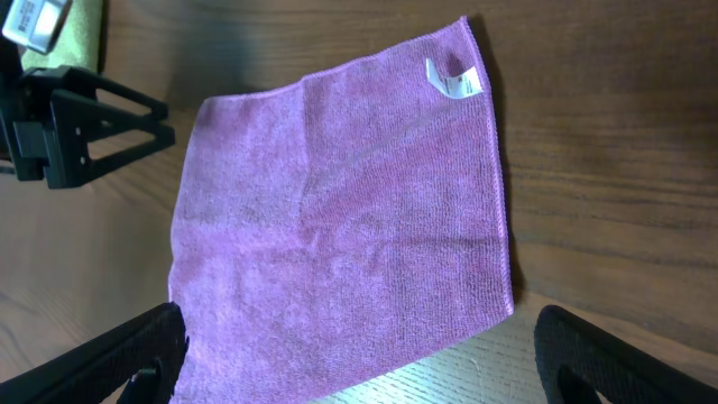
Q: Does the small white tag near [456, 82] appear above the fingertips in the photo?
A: yes
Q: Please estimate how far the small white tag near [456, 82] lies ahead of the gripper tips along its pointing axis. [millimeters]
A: 164 millimeters
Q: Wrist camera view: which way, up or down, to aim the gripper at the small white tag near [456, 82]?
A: up
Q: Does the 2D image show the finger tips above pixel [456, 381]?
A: yes
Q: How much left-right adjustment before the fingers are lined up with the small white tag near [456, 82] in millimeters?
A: right by 61 millimeters
